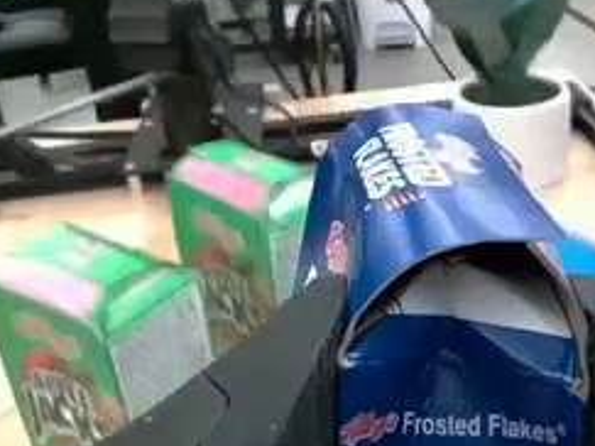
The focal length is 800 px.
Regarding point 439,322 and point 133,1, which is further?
point 133,1

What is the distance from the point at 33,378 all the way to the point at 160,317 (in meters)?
0.067

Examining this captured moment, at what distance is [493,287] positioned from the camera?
90mm

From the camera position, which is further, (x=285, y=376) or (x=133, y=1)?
(x=133, y=1)

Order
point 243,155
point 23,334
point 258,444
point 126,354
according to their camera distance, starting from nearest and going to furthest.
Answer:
point 258,444 → point 126,354 → point 23,334 → point 243,155

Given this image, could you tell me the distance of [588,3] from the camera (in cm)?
377.2

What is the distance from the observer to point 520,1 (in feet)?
1.944

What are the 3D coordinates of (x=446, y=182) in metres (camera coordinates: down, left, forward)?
(-0.005, -0.019, 0.097)

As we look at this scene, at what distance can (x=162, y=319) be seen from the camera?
25.1 cm

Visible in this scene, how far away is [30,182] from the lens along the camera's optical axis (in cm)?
75.1

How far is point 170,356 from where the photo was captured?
25.5 cm

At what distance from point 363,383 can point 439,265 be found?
0.052 ft

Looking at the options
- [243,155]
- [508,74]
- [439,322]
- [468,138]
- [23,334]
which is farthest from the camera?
[508,74]

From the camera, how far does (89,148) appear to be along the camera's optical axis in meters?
0.816

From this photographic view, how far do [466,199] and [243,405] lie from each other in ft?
0.125

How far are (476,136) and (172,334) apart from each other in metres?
0.162

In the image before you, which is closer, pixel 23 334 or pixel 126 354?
pixel 126 354

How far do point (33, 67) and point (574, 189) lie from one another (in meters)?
0.748

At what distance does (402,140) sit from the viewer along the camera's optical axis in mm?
109

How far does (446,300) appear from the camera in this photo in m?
0.088

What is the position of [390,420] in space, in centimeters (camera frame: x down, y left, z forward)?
(2.1, -1.0, 8.7)

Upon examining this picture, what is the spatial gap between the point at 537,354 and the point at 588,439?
0.017 m

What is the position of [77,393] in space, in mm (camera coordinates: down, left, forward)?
(55, 71, 270)
